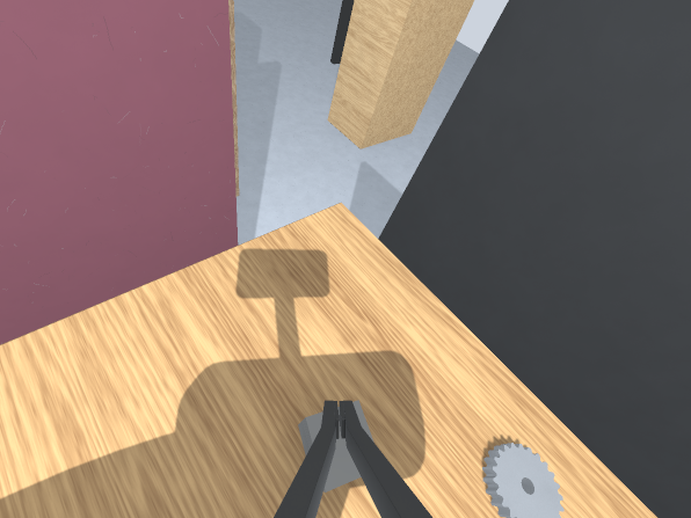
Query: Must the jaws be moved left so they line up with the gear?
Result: No
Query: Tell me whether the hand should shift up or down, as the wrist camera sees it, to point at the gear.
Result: down
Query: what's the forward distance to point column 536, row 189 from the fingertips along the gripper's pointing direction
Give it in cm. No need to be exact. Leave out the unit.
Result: 18
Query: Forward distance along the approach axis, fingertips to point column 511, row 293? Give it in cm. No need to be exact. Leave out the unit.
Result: 24
